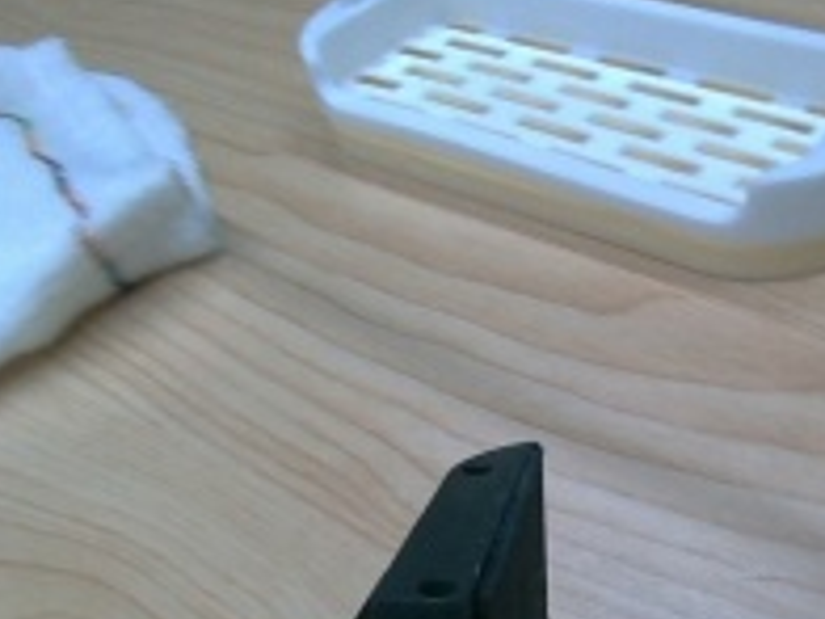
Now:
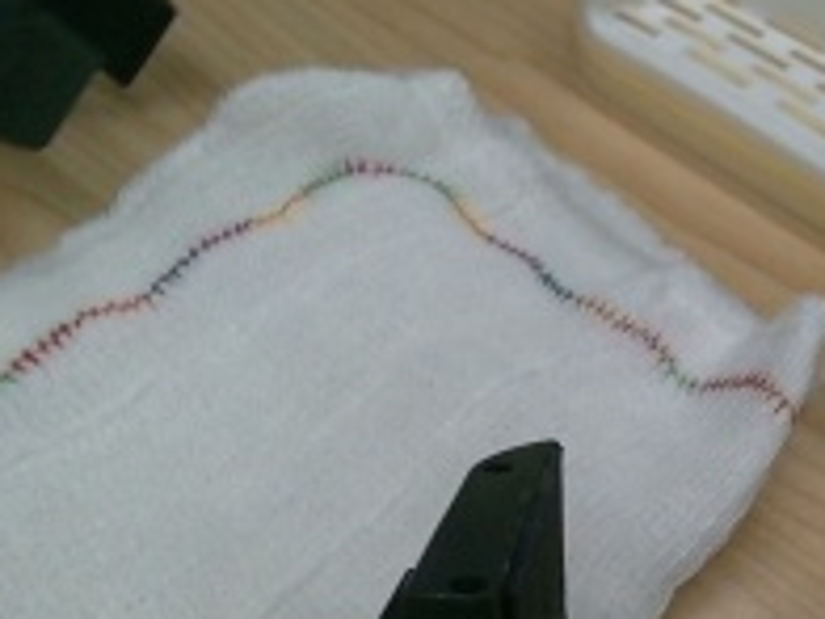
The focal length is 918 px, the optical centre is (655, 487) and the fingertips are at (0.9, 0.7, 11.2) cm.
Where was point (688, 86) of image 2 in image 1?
[425, 131]
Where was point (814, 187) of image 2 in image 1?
[561, 195]
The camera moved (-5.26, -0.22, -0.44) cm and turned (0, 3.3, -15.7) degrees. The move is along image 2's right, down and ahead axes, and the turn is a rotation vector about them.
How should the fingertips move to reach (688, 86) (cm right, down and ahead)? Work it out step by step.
Same point in image 1: (425, 131)
Lens distortion: small
Corrected for the turn = (425, 131) rotated by (0, -3.3, 15.7) degrees = (476, 70)
Parallax in x = 476 - 688 = -212 px
Pixels from centre = 476 - 655 = -179 px
Depth = (focal length · move right - pixels from centre · move ahead) / parallax = (918 · (-5.26) - (-179) · (-0.44)) / (-212) = (-4828.68 - 78.76) / (-212) = -4907.44 / (-212) = 23.1 cm
Right of the camera = (x - centre x) · depth / focal length = (688 - 655) · 23.1 / 918 = 0.8 cm
Down from the camera = (y - centre y) · depth / focal length = (86 - 487) · 23.1 / 918 = -10.1 cm
Offset = (right, down, depth) - fingertips = (0.8, -10.1, 23.1) - (0.9, 0.7, 11.2) = (-0.1, -10.8, 11.9) cm
If I closed now, would that point be between the fingertips? no
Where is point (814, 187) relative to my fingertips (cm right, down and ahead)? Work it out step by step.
Same point in image 1: (561, 195)
Lens distortion: small
Corrected for the turn = (561, 195) rotated by (0, -3.3, 15.7) degrees = (591, 172)
Parallax in x = 591 - 814 = -223 px
Pixels from centre = 591 - 655 = -64 px
Depth = (focal length · move right - pixels from centre · move ahead) / parallax = (918 · (-5.26) - (-64) · (-0.44)) / (-223) = (-4828.68 - 28.16) / (-223) = -4856.84 / (-223) = 21.8 cm
Right of the camera = (x - centre x) · depth / focal length = (814 - 655) · 21.8 / 918 = 3.8 cm
Down from the camera = (y - centre y) · depth / focal length = (187 - 487) · 21.8 / 918 = -7.1 cm
Offset = (right, down, depth) - fingertips = (3.8, -7.1, 21.8) - (0.9, 0.7, 11.2) = (2.9, -7.8, 10.6) cm
If I closed now, would that point be between the fingertips? no
